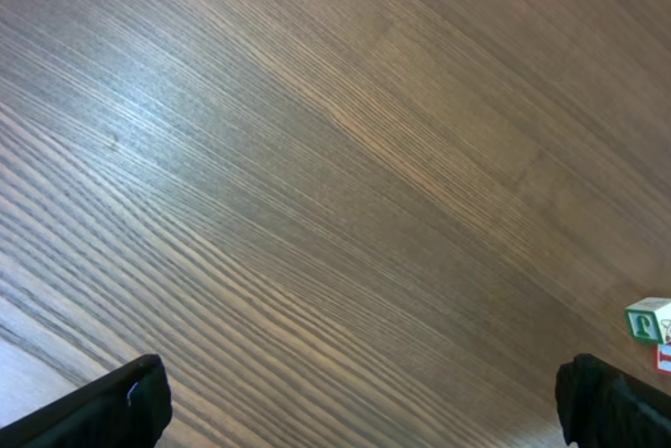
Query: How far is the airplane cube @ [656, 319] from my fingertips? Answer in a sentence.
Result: From the fingertips, the distance to the airplane cube @ [656, 319] comes to 34.8 centimeters.
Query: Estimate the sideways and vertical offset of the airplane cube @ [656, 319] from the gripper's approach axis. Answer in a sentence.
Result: The sideways and vertical offset from the gripper's axis to the airplane cube @ [656, 319] is 24.0 centimeters right and 14.5 centimeters down.
